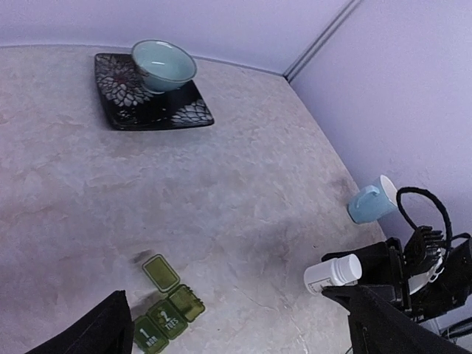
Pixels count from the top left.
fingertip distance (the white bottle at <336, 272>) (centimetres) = 18.5
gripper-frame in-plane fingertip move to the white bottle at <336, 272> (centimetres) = 10.1 to the right, 10.7 down
